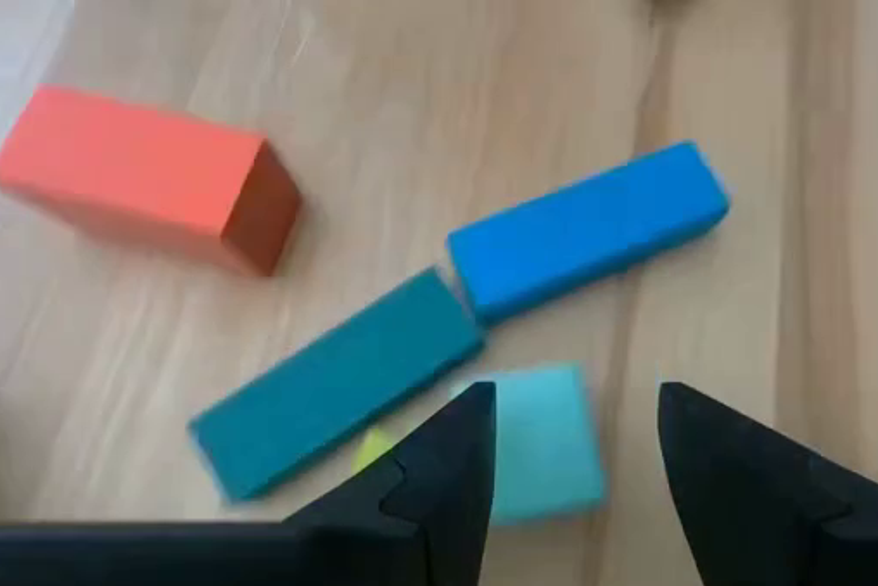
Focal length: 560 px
Given the orange brick at <146, 156> and the small teal cube at <540, 443>, which one is farther from the end-effector's fingertips?

the orange brick

Using the orange brick at <146, 156> as the anchor, say whether the blue bar at <588, 229> is right or left of it in the image.

right

Which horizontal direction does the small teal cube at <540, 443> take toward the dark teal bar at <332, 381> in this image, right or left?

left

The blue bar at <588, 229> is the goal: which vertical direction on screen gets the small teal cube at <540, 443> there?

up

Would 1 centimetre of travel straight ahead put the fingertips short of the dark teal bar at <332, 381>?

yes

with the dark teal bar at <332, 381> as reference, is the blue bar at <588, 229> up or down in the image

up

